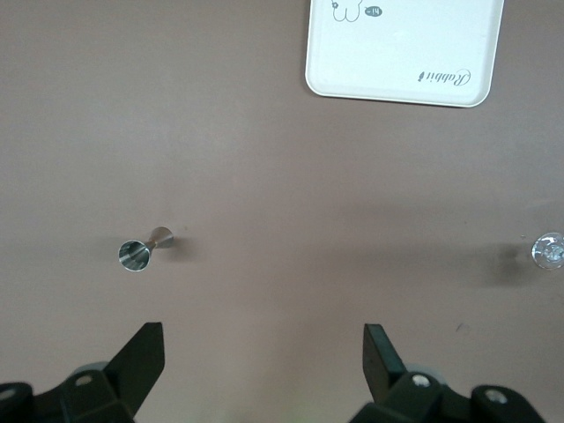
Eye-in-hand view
Question: Kindly provide the distance between pixel column 308, row 121 and pixel column 218, row 221. In centimeters, please. Round it.
Answer: 24 cm

Question: Kindly provide the distance between pixel column 373, row 165 and pixel column 372, row 316. In centimeters, please. Round it.
Answer: 28 cm

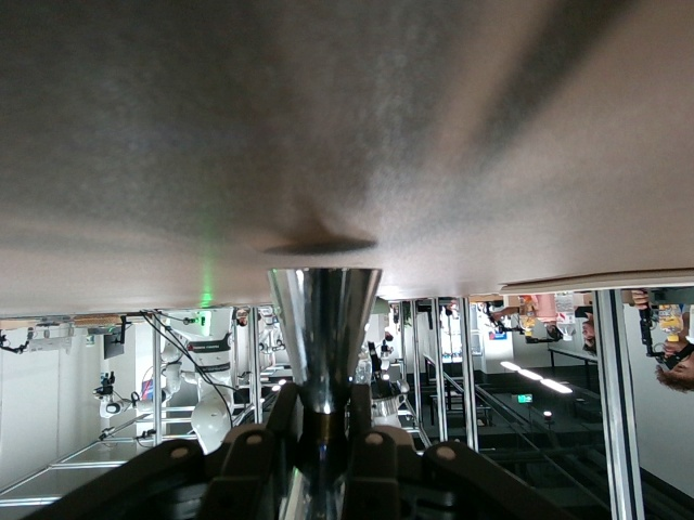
Question: Kindly provide the distance between pixel column 162, row 104 and pixel column 345, row 196. In centimeters, please. Round it.
Answer: 4 cm

Question: Kindly provide the distance between pixel column 348, row 178 and pixel column 87, row 171. In centimeters, please. Round it.
Answer: 4 cm

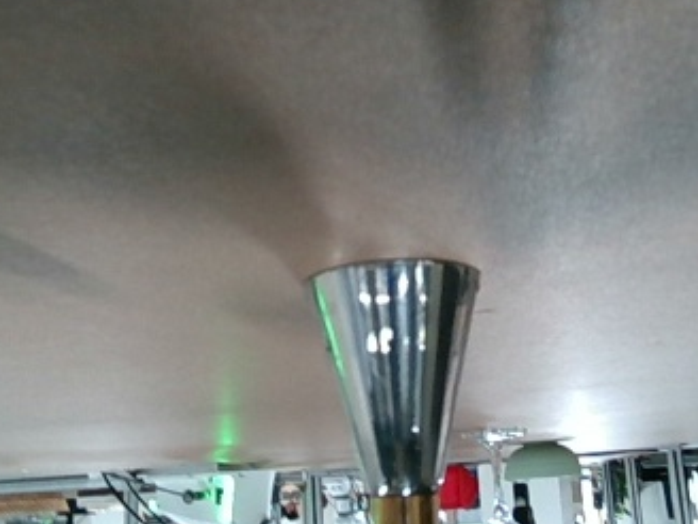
Question: Kindly provide the distance between pixel column 503, row 263 and pixel column 228, row 252. In centimeters, please. Round it.
Answer: 6 cm

Question: Kindly provide the distance between pixel column 505, row 194 and pixel column 239, row 135. In centimeters, please. Round it.
Answer: 5 cm

